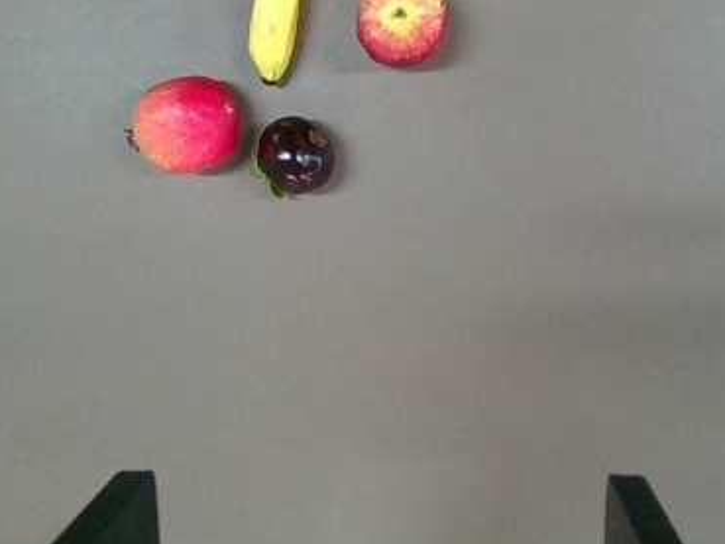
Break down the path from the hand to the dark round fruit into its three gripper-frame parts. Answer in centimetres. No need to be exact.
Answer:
left 9, up 8, forward 42
